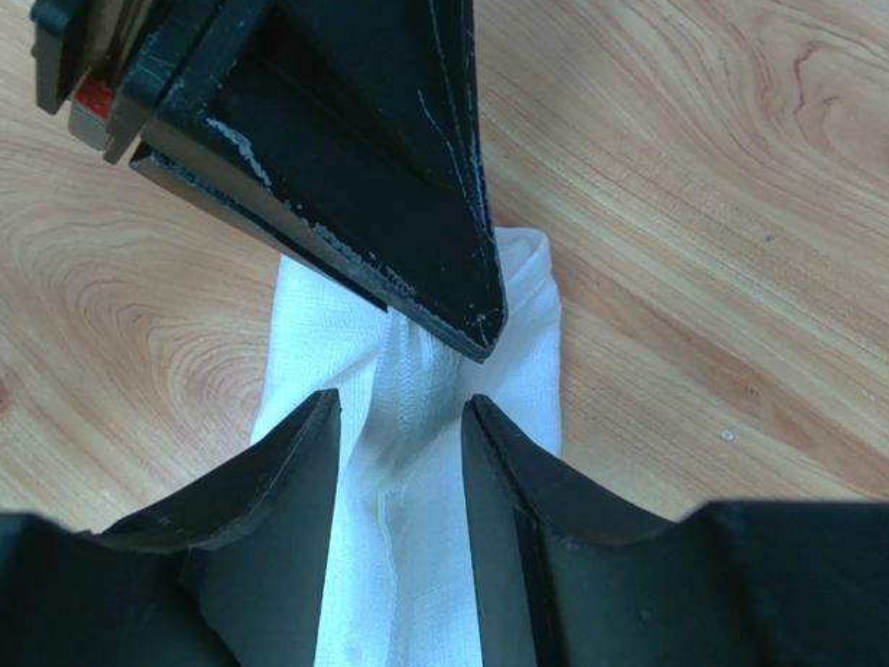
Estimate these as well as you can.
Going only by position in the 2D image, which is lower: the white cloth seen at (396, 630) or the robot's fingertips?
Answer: the white cloth seen at (396, 630)
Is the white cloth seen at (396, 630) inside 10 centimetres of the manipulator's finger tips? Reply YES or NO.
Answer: YES
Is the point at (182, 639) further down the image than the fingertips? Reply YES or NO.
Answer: YES
